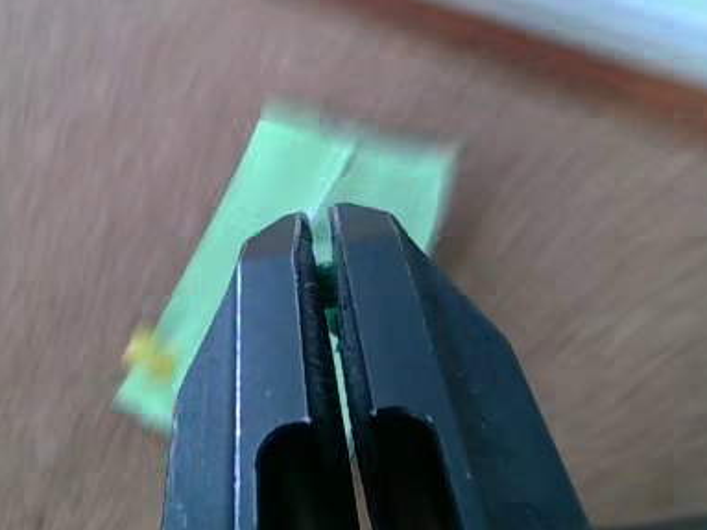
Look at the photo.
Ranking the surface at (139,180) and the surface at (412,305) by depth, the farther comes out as the surface at (139,180).
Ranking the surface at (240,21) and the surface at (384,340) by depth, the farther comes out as the surface at (240,21).
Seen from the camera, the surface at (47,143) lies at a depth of 18.8 centimeters.
